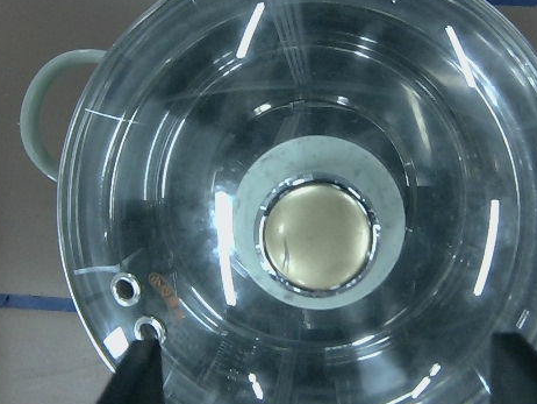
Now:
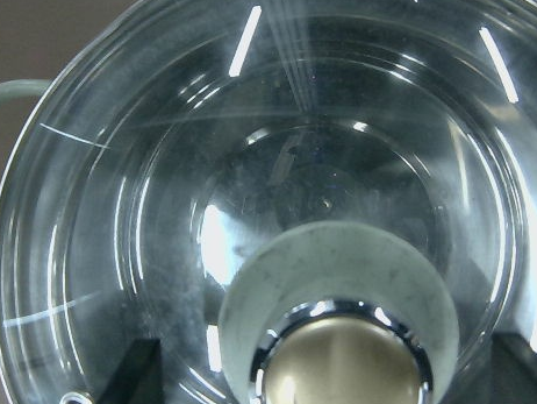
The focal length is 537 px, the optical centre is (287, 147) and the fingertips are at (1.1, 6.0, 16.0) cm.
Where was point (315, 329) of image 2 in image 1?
[300, 194]
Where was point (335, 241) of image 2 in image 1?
[315, 148]
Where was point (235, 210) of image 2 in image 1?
[243, 168]
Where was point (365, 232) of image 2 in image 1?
[338, 142]
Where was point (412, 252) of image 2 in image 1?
[370, 156]
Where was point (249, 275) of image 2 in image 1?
[254, 174]
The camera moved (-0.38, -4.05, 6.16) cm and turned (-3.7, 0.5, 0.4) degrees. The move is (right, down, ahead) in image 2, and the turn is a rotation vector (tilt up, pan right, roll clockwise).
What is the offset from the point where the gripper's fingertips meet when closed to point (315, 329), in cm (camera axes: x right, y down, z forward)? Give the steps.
Same point in image 1: (300, 194)
Lens distortion: small
Without the rotation = (300, 194) rotated by (3.7, -0.5, -0.4) degrees = (295, 159)
Disparity in y = 159 − 329 = -170 px
Pixels from centre = 159 − 147 = 12 px
Depth = (focal length × move down − pixels from centre × move ahead) ÷ disparity = (537 × (-4.05) − 12 × 6.16) ÷ (-170) = (-2174.85 − 73.92) ÷ (-170) = -2248.77 ÷ (-170) = 13.2 cm
Right of the camera = (x − centre x) × depth ÷ focal length = (315 − 287) × 13.2 ÷ 537 = 0.7 cm
Down from the camera = (y − centre y) × depth ÷ focal length = (329 − 147) × 13.2 ÷ 537 = 4.5 cm
Offset = (right, down, depth) − fingertips = (0.7, 4.5, 13.2) − (1.1, 6.0, 16.0) = (-0.4, -1.5, -2.8) cm
Between the fingers? maybe
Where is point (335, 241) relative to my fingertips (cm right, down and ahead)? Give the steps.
Same point in image 1: (315, 148)
Lens distortion: small
Without the rotation = (315, 148) rotated by (3.7, -0.5, -0.4) degrees = (310, 113)
Disparity in y = 113 − 241 = -128 px
Pixels from centre = 113 − 147 = -34 px
Depth = (focal length × move down − pixels from centre × move ahead) ÷ disparity = (537 × (-4.05) − (-34) × 6.16) ÷ (-128) = (-2174.85 − (-209.44)) ÷ (-128) = -1965.41 ÷ (-128) = 15.4 cm
Right of the camera = (x − centre x) × depth ÷ focal length = (335 − 287) × 15.4 ÷ 537 = 1.4 cm
Down from the camera = (y − centre y) × depth ÷ focal length = (241 − 147) × 15.4 ÷ 537 = 2.7 cm
Offset = (right, down, depth) − fingertips = (1.4, 2.7, 15.4) − (1.1, 6.0, 16.0) = (0.3, -3.3, -0.6) cm
Between the fingers? no
